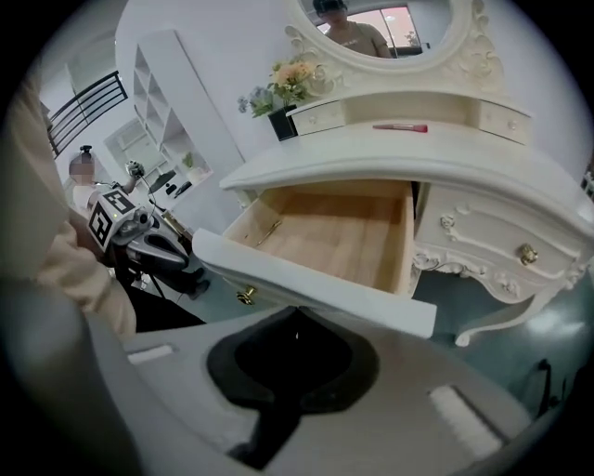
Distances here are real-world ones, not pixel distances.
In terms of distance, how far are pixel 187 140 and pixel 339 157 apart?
1.630m

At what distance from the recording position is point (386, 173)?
0.482 feet

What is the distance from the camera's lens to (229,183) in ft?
1.145

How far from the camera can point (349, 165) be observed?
167 mm

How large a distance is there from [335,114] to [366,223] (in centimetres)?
34.3

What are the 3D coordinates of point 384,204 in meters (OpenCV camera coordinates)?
(0.192, -0.066, 0.275)

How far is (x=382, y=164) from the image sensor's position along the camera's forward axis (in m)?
0.145

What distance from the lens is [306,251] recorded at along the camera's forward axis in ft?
0.937

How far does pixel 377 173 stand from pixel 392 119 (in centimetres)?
34.1

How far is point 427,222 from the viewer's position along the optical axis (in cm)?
17.5

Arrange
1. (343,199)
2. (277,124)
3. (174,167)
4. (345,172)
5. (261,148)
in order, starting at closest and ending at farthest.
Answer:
(345,172), (343,199), (277,124), (261,148), (174,167)

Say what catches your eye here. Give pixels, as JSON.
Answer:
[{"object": "brass knob", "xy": [246, 296]}, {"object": "panel", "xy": [305, 284]}]

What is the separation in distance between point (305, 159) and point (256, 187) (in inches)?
4.47

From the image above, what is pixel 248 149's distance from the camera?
2.779ft

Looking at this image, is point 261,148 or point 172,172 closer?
point 261,148

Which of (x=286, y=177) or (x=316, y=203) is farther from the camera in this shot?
(x=316, y=203)

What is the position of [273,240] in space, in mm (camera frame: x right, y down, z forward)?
(-58, 13, 343)

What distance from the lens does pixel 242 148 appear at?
871 millimetres
